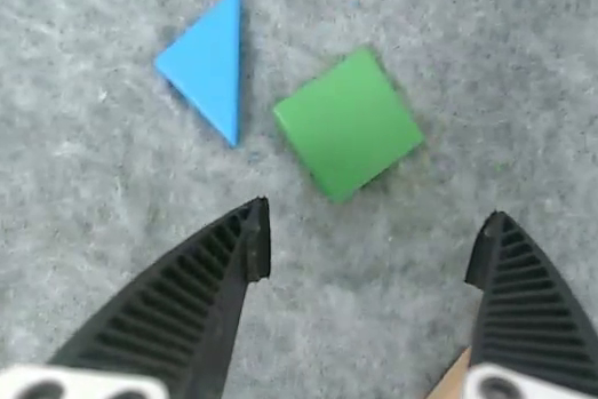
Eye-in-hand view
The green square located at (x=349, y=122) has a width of 36mm.
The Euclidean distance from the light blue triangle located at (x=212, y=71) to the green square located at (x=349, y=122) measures 44mm.
